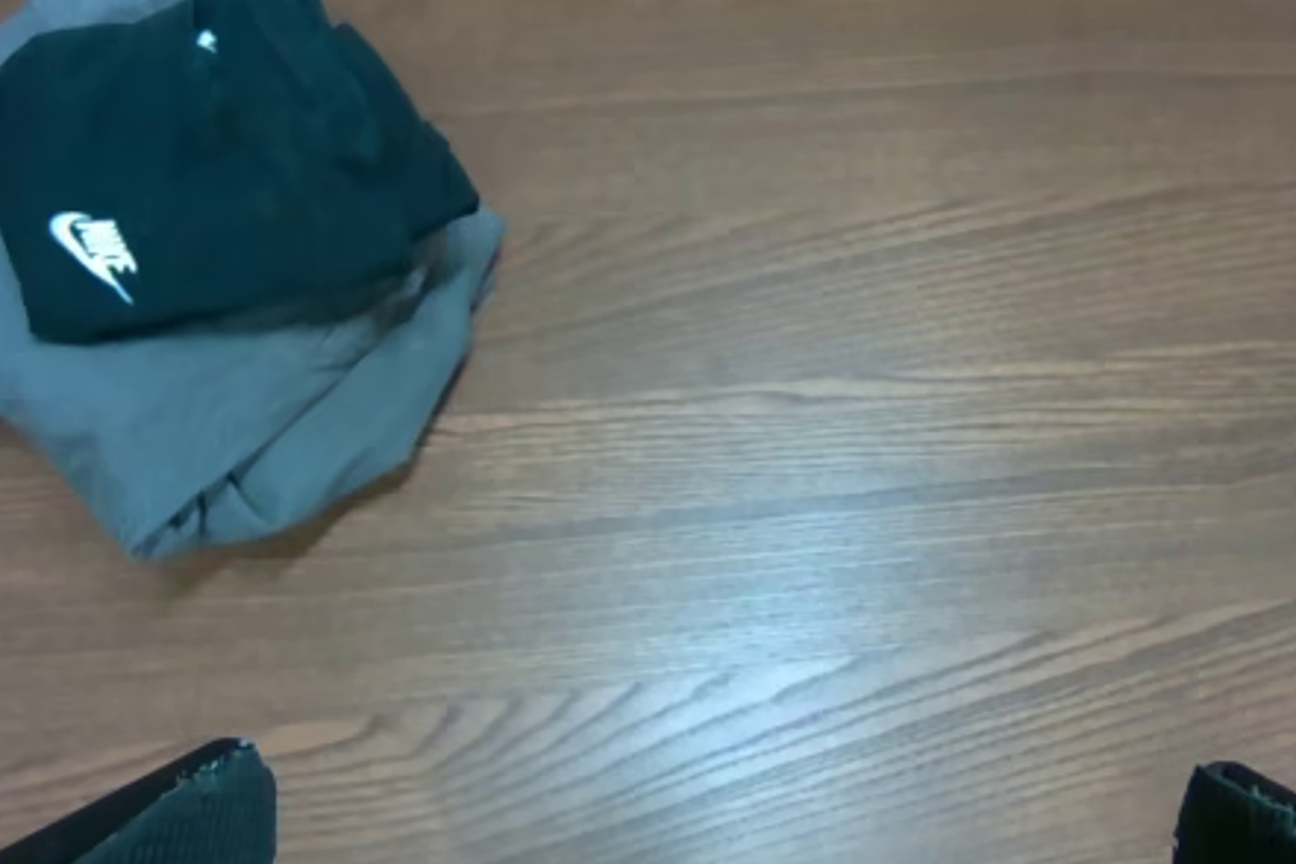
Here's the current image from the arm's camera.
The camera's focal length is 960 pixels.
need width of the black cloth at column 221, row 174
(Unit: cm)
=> approx. 19 centimeters
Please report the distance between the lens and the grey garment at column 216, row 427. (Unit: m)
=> approx. 0.43 meters
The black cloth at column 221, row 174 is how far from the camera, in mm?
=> approx. 430 millimeters
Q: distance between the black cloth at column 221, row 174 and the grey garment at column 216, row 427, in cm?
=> approx. 11 centimeters
